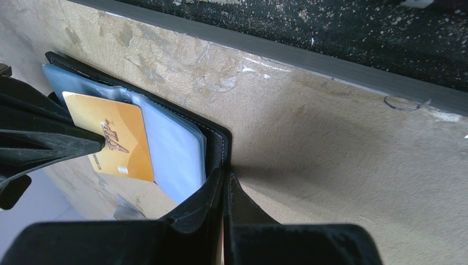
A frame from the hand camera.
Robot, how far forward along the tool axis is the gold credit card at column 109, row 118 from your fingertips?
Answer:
Looks like 3.6 cm.
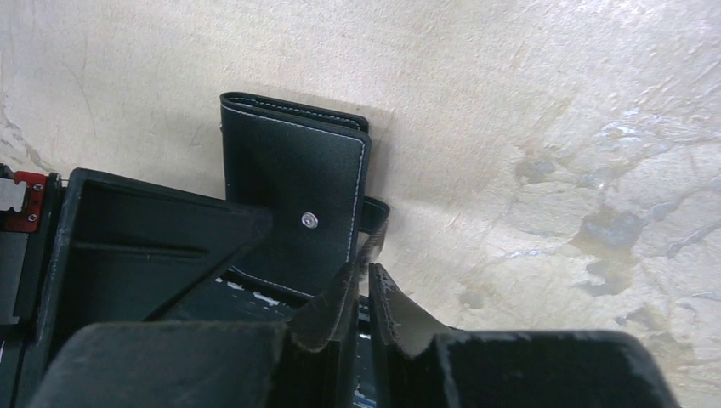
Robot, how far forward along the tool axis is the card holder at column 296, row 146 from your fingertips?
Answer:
Looks like 5.9 cm.
